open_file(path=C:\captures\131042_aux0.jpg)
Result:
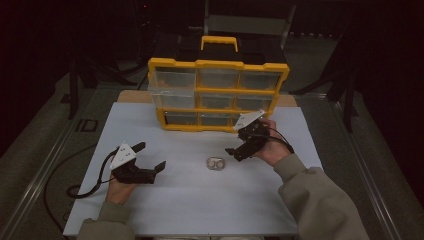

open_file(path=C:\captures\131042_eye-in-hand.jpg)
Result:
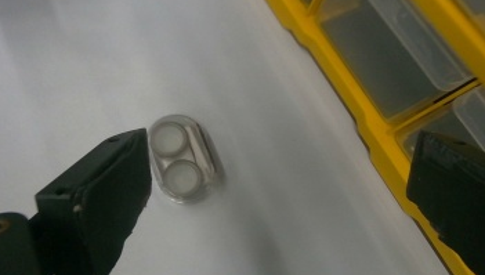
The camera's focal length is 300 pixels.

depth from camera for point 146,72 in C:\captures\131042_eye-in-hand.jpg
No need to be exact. 10 inches
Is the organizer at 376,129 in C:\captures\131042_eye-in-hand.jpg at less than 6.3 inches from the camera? no
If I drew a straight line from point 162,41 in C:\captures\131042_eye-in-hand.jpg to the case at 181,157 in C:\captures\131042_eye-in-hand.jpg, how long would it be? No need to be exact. 4 inches
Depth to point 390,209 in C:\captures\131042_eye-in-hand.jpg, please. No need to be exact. 9 inches
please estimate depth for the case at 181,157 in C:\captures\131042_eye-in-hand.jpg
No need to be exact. 8 inches
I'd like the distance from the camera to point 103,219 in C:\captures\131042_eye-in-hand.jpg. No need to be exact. 3 inches
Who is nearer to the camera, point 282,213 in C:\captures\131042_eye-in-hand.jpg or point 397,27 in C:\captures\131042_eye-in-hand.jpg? point 397,27 in C:\captures\131042_eye-in-hand.jpg
